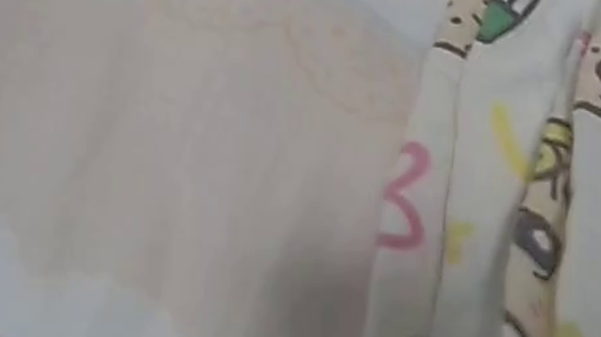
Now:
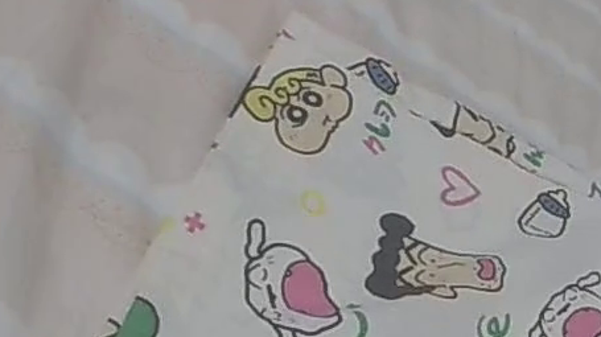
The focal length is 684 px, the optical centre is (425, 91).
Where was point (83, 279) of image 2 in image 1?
out of view
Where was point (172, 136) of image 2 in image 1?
out of view
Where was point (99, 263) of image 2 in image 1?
out of view
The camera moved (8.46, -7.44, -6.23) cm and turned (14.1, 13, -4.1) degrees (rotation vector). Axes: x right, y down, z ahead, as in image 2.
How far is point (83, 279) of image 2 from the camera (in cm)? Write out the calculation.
Match in image 1: out of view, so can't triangulate
Depth ≈ 21.0 cm
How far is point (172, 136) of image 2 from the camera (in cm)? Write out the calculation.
Match in image 1: out of view, so can't triangulate
Depth ≈ 26.0 cm
